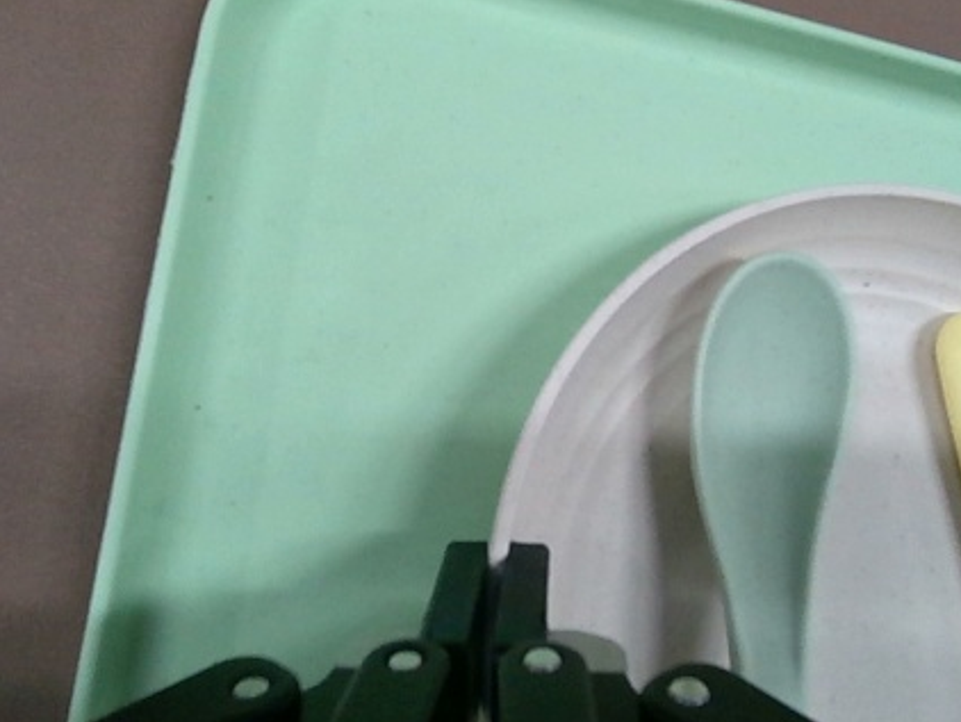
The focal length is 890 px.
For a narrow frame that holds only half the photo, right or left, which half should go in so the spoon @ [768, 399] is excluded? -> left
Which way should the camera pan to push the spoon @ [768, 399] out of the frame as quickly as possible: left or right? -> left
